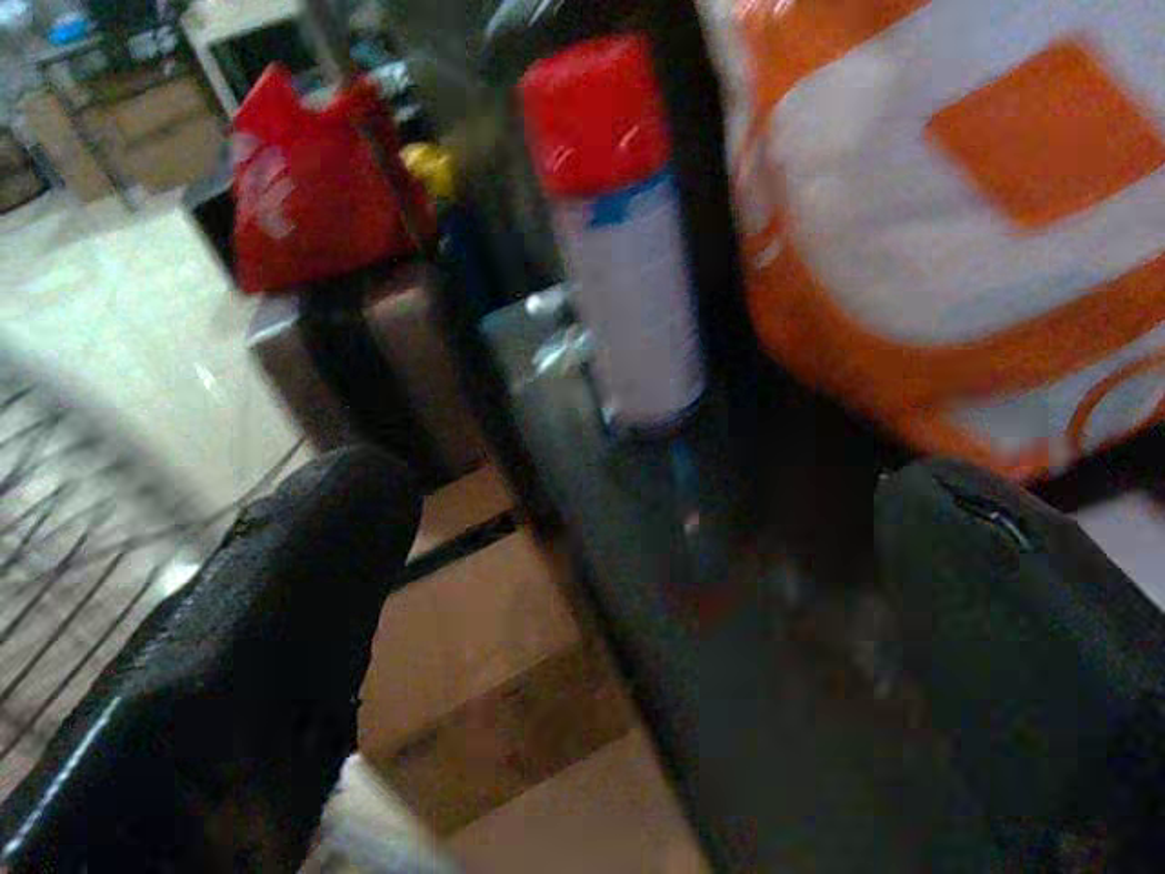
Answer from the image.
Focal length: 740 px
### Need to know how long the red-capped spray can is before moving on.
It's about 21.1cm long.

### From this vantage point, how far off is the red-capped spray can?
Roughly 38.7cm from the viewpoint.

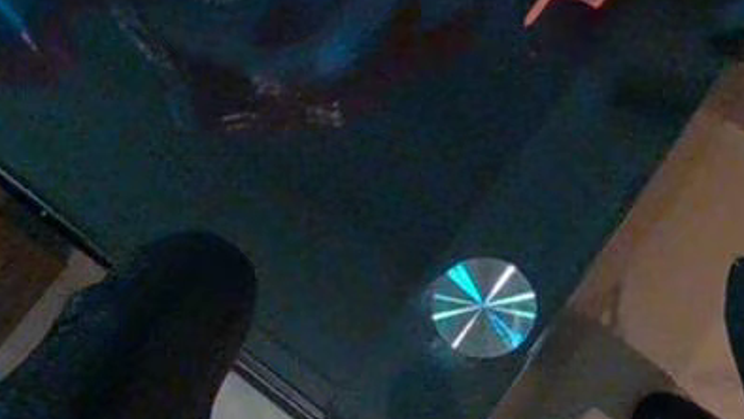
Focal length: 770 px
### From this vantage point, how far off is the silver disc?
Roughly 20.8cm from the viewpoint.

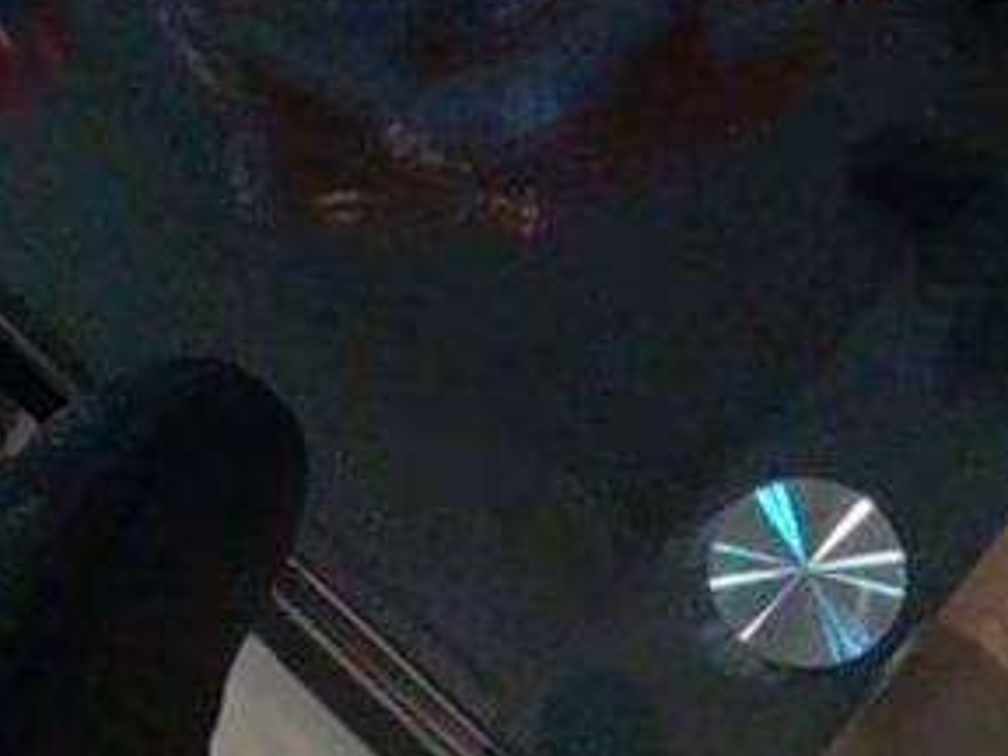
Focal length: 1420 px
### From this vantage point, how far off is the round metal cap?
Roughly 20.4cm from the viewpoint.

